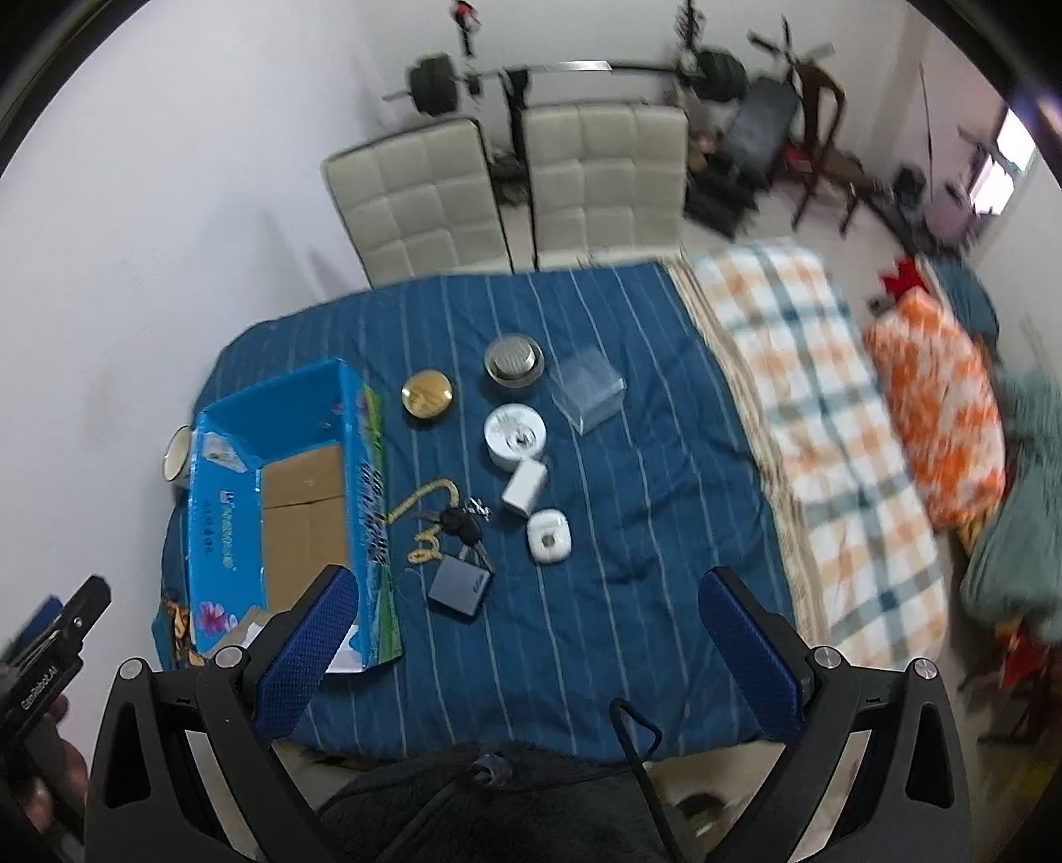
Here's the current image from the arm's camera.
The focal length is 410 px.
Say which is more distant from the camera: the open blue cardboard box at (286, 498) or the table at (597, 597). I think the open blue cardboard box.
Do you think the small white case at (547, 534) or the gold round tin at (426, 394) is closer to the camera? It's the small white case.
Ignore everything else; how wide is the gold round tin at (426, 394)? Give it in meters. Maybe 0.071 meters.
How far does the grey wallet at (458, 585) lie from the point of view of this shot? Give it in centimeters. Approximately 42.5 centimeters.
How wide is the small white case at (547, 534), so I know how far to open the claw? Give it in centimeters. 4.8 centimeters wide.
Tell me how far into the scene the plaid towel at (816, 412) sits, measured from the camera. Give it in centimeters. The depth is 47.7 centimeters.
